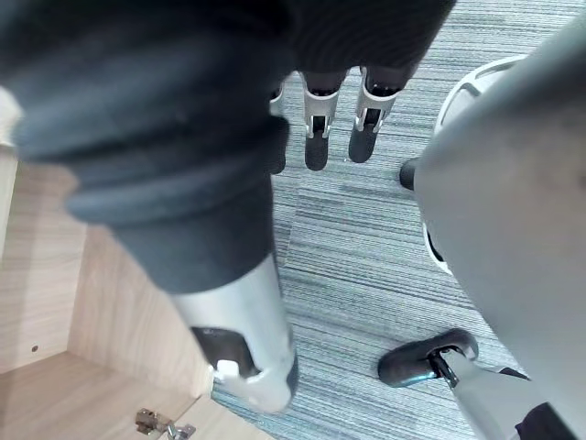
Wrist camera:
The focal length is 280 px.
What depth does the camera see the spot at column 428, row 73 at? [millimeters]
552
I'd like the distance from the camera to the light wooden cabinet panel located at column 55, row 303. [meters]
0.601
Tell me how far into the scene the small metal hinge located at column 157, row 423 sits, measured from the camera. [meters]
0.485
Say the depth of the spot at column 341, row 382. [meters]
0.576
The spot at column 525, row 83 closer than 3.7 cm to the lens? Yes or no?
no
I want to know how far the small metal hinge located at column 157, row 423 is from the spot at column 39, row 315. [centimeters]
33.9
